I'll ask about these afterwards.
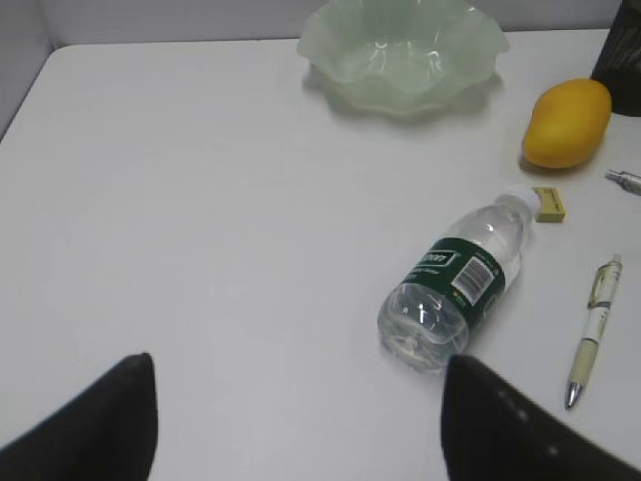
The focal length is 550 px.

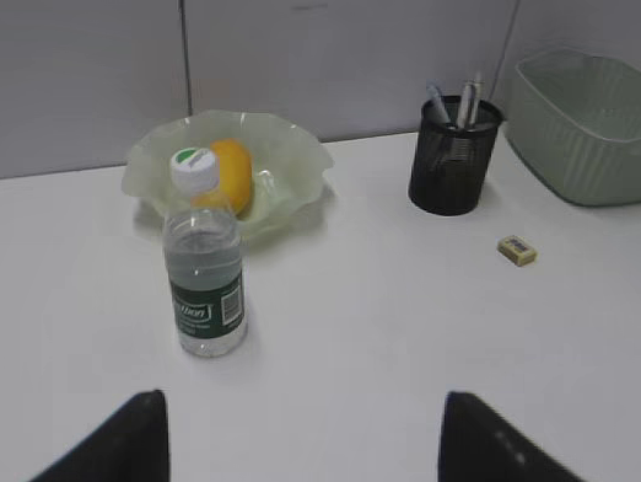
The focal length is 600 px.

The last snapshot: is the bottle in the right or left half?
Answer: left
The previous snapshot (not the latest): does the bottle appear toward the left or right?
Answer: right
